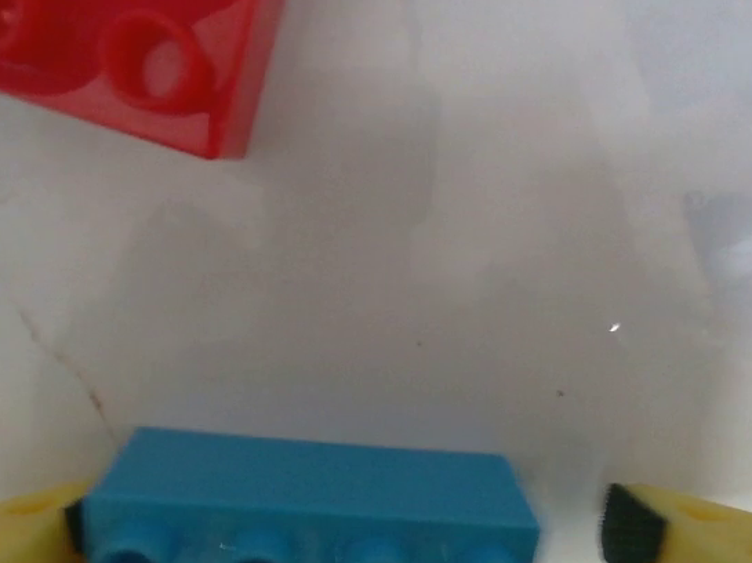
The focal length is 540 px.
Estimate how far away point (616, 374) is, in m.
0.090
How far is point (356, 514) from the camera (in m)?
0.073
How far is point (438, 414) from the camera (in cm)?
9.1
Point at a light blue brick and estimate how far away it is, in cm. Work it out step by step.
Pixel: (226, 540)
Edge pixels: (84, 538), (537, 538)
Apparent size = 537 - 84 = 453 px
Physical size ~ 6.1 cm
Distance from the camera = focal length * physical size / apparent size = 540 * 6.1 / 453 = 7.3 cm
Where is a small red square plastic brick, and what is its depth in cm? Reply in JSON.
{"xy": [162, 64], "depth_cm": 5.8}
